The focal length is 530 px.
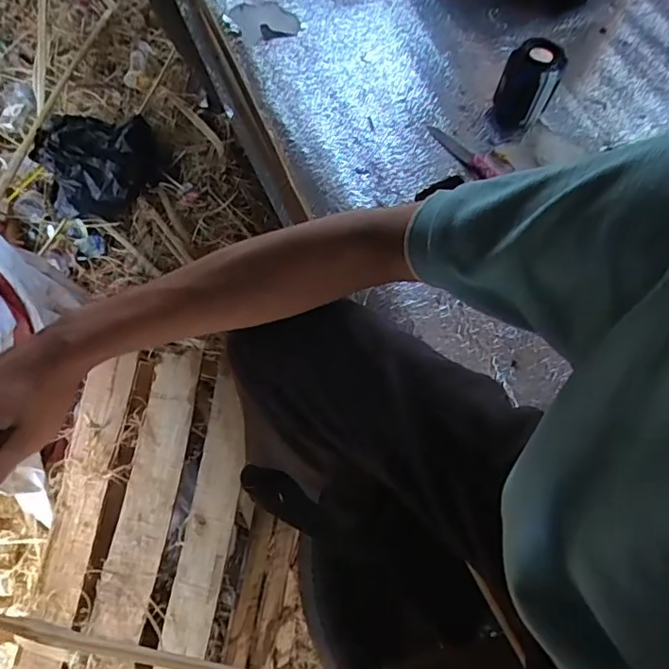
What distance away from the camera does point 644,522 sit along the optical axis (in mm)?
312

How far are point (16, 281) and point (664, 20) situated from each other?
3.997 feet

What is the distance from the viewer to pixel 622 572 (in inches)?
13.49

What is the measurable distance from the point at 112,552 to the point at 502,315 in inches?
29.90

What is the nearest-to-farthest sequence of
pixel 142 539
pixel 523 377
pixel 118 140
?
pixel 523 377 < pixel 142 539 < pixel 118 140

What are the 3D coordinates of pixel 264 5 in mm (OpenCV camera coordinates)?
(-125, -585, 946)

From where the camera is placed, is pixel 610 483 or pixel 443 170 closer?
pixel 610 483

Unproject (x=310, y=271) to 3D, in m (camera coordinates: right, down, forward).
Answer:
(-0.018, -0.047, 0.402)

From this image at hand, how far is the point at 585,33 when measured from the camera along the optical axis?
3.035 ft

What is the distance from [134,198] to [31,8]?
30.81 inches

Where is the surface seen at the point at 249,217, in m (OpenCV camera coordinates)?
(-0.221, -0.305, 1.391)

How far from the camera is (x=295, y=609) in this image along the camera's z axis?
1029 mm

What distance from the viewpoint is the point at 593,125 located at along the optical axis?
840mm

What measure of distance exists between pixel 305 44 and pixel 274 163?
10.10 inches

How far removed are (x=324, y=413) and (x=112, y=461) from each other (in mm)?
580

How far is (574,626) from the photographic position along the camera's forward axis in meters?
0.41

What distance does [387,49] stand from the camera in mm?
894

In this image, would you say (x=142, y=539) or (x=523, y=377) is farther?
(x=142, y=539)

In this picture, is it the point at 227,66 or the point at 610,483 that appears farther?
the point at 227,66

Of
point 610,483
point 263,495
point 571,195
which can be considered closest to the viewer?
point 571,195

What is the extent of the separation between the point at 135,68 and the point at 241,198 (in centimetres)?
60.1

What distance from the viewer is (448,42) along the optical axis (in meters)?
0.89

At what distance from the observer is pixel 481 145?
0.81 m
